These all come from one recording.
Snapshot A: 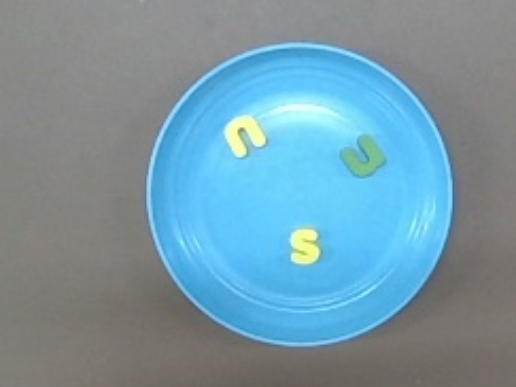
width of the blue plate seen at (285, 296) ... 0.20 meters
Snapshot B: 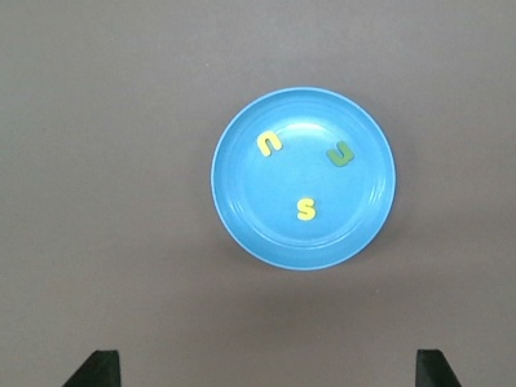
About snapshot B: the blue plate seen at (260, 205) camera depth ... 0.56 meters
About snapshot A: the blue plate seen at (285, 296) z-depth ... 0.56 meters
